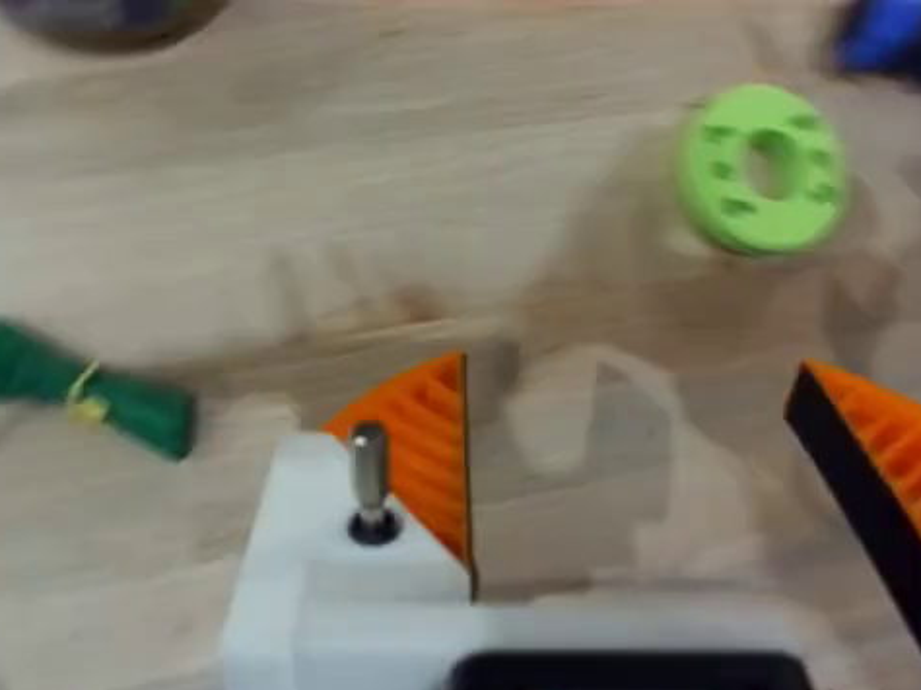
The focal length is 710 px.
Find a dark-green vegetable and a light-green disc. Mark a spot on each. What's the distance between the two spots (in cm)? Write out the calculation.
Dark-green vegetable: pixel (55, 379), depth ≈ 28.9 cm
Light-green disc: pixel (764, 164), depth ≈ 38.9 cm
Offset in the image plane ≈ 35.2 cm
Depth offset = 38.9 − 28.9 = 10.0 cm
Total distance = √(offset in the image plane² + depth offset²) = √(35.2² + 10.0²) = 36.6 cm
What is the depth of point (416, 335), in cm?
34.2
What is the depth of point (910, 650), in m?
0.384
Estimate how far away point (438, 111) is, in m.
0.357
